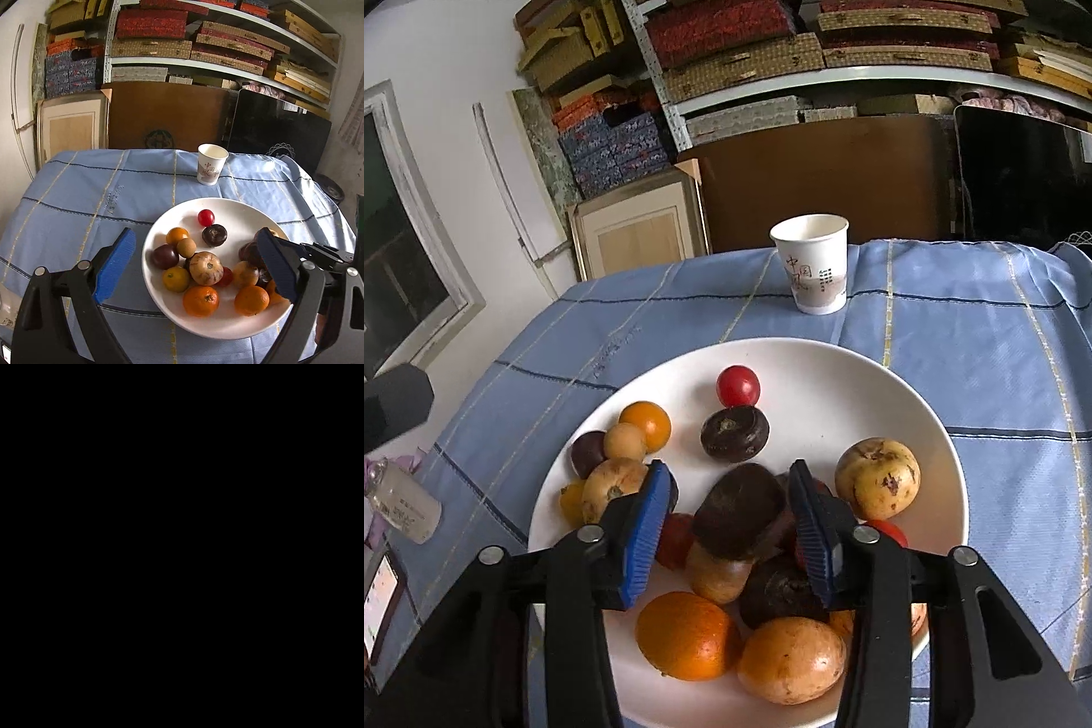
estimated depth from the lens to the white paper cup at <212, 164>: 382 mm
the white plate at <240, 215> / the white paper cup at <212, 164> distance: 130 mm
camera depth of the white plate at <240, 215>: 322 mm
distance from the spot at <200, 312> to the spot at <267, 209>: 297 mm
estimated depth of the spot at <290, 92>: 1043 mm
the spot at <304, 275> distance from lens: 57 mm
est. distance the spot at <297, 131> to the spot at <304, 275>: 1428 mm
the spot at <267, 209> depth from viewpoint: 375 mm
